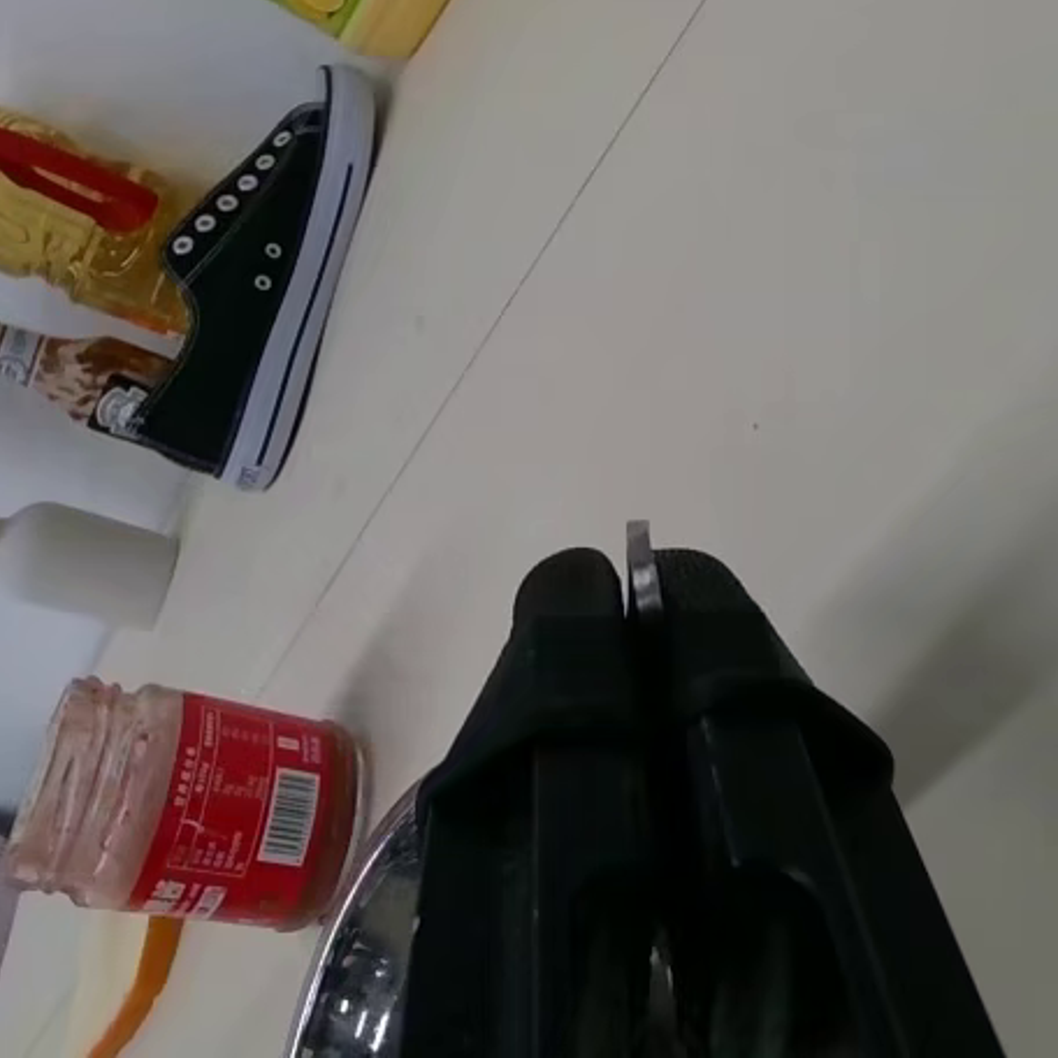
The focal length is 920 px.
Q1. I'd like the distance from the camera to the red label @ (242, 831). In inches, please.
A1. 9

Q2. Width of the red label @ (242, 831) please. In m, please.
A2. 0.04

